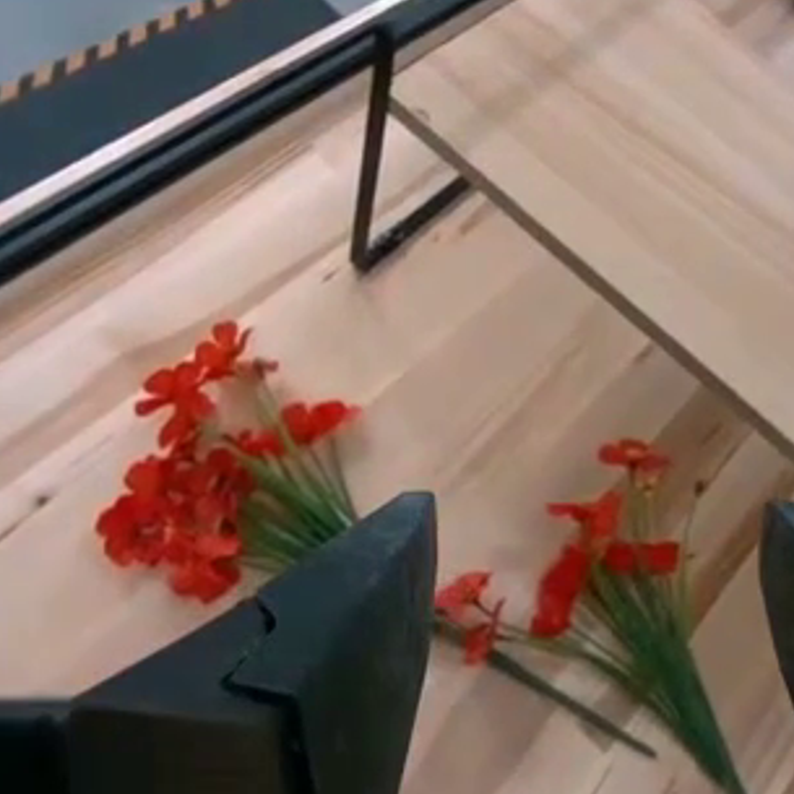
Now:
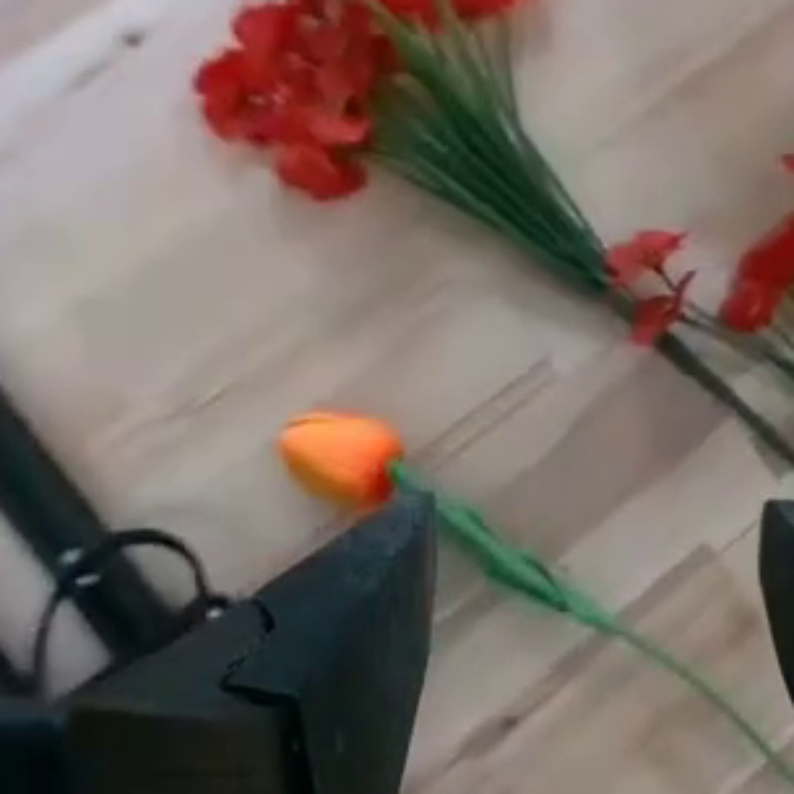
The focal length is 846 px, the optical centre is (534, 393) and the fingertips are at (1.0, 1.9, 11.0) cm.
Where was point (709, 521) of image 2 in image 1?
out of view
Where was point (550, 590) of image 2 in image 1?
out of view
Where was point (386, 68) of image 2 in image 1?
[246, 491]
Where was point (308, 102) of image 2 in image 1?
[189, 527]
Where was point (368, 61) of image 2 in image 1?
[234, 488]
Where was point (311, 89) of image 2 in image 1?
[191, 517]
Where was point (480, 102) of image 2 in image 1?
[319, 502]
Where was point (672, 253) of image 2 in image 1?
[485, 588]
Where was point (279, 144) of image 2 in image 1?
[168, 562]
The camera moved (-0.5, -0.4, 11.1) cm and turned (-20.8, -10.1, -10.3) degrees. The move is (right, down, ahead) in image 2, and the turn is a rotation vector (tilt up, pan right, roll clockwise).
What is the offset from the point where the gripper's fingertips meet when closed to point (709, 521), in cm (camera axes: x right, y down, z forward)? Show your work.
Same point in image 1: out of view, so can't triangulate
Depth ~ 34.2 cm
Right of the camera = (x - centre x) * depth / focal length = (709 - 534) * 34.2 / 846 = 7.1 cm
Down from the camera = (y - centre y) * depth / focal length = (521 - 393) * 34.2 / 846 = 5.2 cm
From the fingertips = (right, down, depth) - fingertips = (7.1, 5.2, 34.2) - (1.0, 1.9, 11.0) = (6.1, 3.3, 23.2) cm
Between the fingers? no
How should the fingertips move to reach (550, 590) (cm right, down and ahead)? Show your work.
Same point in image 1: out of view, so can't triangulate
Depth ~ 32.5 cm
Right of the camera = (x - centre x) * depth / focal length = (550 - 534) * 32.5 / 846 = 0.6 cm
Down from the camera = (y - centre y) * depth / focal length = (590 - 393) * 32.5 / 846 = 7.6 cm
From the fingertips = (right, down, depth) - fingertips = (0.6, 7.6, 32.5) - (1.0, 1.9, 11.0) = (-0.4, 5.7, 21.5) cm
Between the fingers? no
